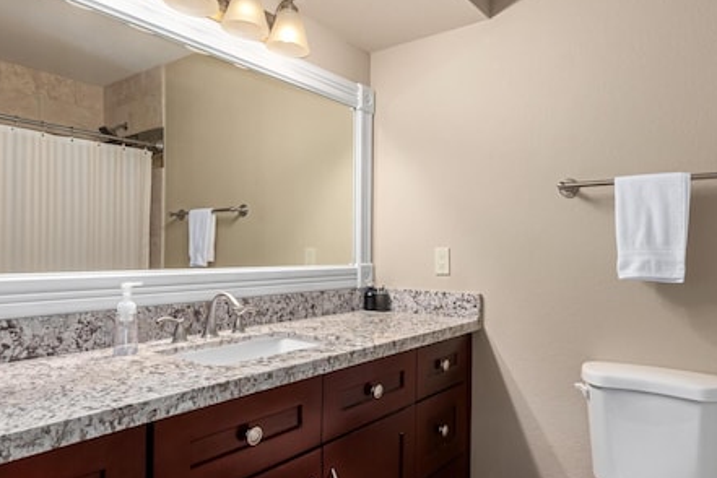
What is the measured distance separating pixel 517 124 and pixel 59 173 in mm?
1507

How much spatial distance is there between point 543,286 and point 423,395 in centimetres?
60

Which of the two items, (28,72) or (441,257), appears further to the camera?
(441,257)

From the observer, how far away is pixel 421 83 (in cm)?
213

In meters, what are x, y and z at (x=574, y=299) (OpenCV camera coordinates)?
(0.78, 0.22, 1.69)

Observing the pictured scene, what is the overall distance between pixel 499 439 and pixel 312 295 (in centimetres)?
94

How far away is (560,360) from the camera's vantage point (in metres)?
1.71

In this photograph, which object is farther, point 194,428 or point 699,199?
point 699,199

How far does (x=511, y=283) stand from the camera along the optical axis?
6.05 feet

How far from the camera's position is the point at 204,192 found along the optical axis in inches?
67.7

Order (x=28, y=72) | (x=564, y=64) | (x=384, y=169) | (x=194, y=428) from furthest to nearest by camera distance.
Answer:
1. (x=384, y=169)
2. (x=564, y=64)
3. (x=28, y=72)
4. (x=194, y=428)

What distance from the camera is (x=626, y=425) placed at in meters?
1.39

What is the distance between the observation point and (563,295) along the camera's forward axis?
5.62 feet

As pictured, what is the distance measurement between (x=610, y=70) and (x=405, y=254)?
1.06m

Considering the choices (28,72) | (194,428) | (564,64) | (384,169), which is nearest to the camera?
(194,428)

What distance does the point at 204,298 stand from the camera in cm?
165

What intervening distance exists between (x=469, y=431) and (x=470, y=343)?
362mm

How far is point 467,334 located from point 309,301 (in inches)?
25.5

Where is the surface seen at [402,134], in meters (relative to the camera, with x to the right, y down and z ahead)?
(0.20, -0.46, 2.18)

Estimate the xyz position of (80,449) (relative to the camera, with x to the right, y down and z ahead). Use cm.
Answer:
(-45, 35, 83)

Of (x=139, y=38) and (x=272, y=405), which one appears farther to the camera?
(x=139, y=38)

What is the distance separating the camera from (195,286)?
5.37 feet

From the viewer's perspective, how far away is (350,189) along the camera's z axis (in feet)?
7.35
